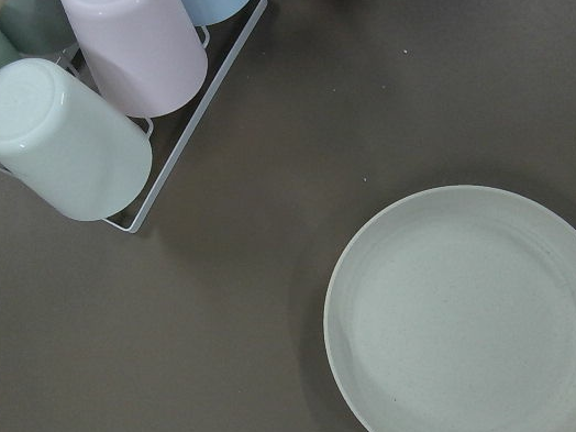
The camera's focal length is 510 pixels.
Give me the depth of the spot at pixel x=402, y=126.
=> 40.7 cm.
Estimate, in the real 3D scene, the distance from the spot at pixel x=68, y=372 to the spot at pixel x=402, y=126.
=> 32.4 cm.
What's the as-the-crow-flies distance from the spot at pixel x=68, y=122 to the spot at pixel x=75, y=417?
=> 24.4 cm.
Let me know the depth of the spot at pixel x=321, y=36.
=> 42.4 cm.
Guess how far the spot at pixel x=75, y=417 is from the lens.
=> 38.4 cm.
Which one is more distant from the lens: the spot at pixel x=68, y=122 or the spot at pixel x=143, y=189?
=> The spot at pixel x=143, y=189.
